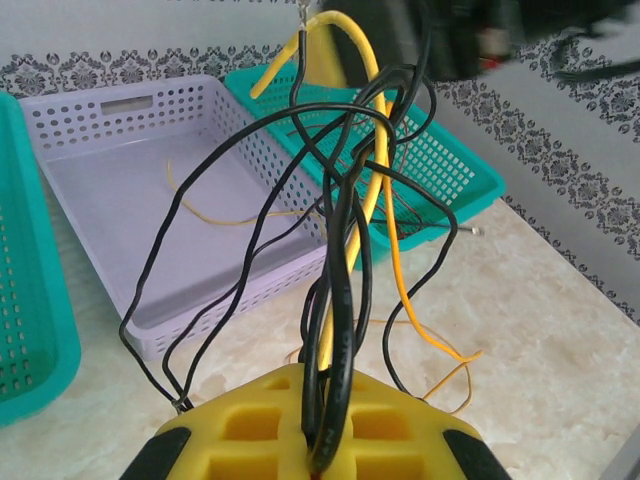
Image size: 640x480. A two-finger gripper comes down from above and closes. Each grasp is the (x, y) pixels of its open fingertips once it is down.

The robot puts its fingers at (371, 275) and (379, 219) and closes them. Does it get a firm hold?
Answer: Yes

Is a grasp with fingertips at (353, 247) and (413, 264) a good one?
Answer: Yes

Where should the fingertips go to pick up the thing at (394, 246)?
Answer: [[345, 259], [421, 247]]

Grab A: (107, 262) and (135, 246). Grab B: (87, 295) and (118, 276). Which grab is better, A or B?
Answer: B

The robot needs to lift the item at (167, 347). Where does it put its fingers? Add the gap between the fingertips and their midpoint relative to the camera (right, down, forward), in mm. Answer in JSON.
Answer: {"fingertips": [[91, 311], [120, 276]], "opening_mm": 41, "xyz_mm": [-187, 46, 353]}

